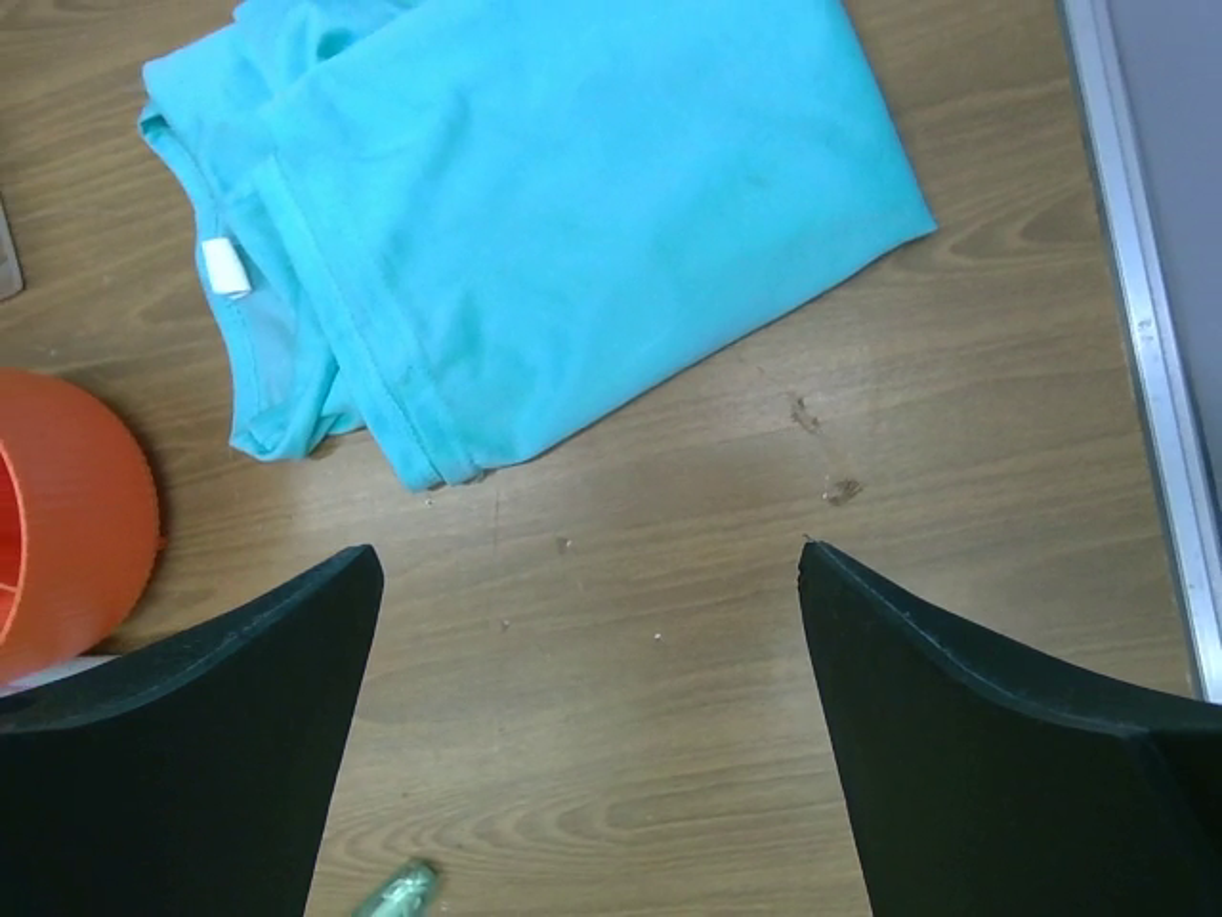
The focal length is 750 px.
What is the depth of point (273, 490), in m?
0.368
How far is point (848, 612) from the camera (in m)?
0.117
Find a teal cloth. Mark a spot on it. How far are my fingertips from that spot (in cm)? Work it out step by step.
Where the fingertips would meet: at (585, 562), depth ≈ 14.9 cm
Teal cloth: at (503, 211), depth ≈ 32.7 cm
Forward = object depth − fingertip depth = 32.7 − 14.9 = 17.8 cm
Right of the fingertips ≈ -4.3 cm
Down from the fingertips ≈ -12.9 cm
Straight-line distance = √(forward² + right² + down²) = √(17.8² + (-4.3)² + (-12.9)²) = 22.4 cm
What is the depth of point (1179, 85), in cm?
29.7
